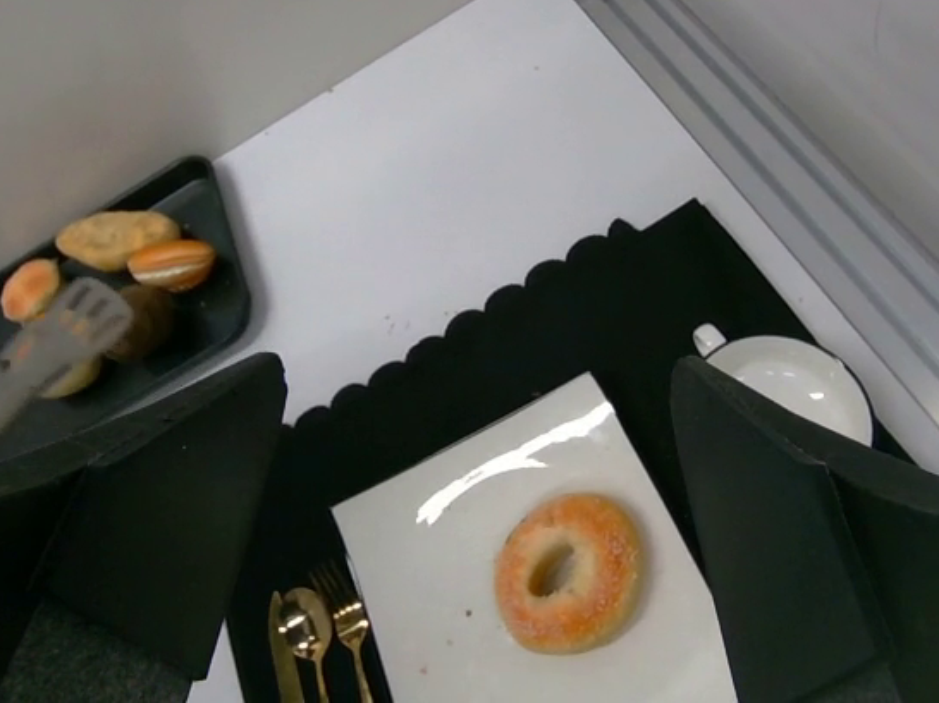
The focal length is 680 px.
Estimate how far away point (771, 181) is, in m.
0.525
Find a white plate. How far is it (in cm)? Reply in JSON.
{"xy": [425, 531], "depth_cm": 46.2}
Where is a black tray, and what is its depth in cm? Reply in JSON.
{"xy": [212, 315], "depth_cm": 62.1}
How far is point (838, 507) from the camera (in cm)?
7.6
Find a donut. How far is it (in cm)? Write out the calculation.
Location: (566, 578)
Endpoints: (496, 574), (640, 574)
Size in the image = 640 - 496 = 144 px
Real size ≈ 8.7 cm
Distance = focal length * real size / size in the image = 680 * 8.7 / 144 = 41.1 cm
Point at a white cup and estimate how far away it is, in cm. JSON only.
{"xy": [791, 372], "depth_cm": 41.0}
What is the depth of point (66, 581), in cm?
7.5
